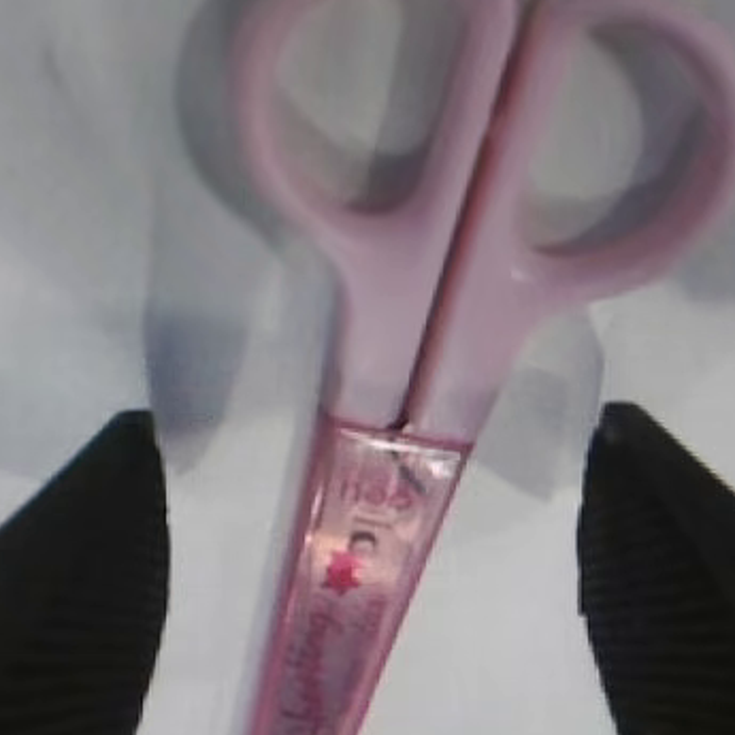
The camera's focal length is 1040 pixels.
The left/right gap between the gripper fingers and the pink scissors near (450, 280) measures 0.3 in right.
